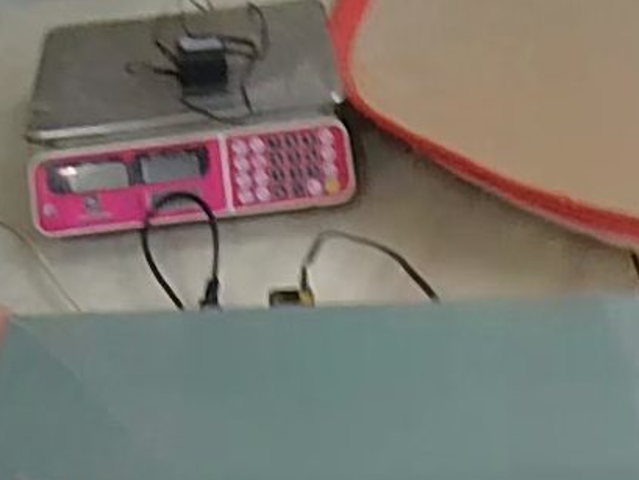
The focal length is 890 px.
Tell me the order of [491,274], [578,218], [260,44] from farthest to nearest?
[260,44]
[491,274]
[578,218]

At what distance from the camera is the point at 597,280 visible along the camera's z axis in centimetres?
89.6

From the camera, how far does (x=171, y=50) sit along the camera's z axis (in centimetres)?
102.2

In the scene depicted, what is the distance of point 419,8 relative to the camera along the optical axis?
47.35 inches

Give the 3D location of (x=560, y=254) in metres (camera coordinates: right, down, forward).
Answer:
(0.247, 0.015, 0.920)

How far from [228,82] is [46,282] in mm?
299

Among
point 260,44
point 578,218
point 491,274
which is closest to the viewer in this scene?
point 578,218

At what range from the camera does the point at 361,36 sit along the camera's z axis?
3.850ft

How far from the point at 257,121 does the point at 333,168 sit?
97 millimetres

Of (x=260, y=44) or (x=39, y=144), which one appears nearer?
(x=39, y=144)

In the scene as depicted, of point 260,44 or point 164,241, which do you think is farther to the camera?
point 260,44

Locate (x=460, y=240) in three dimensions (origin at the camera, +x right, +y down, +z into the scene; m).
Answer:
(0.150, 0.001, 0.953)

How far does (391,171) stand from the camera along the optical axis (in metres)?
0.978

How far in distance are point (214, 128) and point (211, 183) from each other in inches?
2.31

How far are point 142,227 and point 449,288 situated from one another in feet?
1.094

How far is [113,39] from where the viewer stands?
1.071 meters

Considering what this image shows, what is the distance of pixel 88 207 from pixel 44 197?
0.047 m

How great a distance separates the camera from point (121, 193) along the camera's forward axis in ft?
3.144

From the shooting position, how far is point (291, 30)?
3.516 feet

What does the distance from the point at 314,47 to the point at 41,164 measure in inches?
13.24

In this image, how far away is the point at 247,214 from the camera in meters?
0.958

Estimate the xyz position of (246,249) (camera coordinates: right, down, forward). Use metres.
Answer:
(-0.080, 0.011, 0.963)
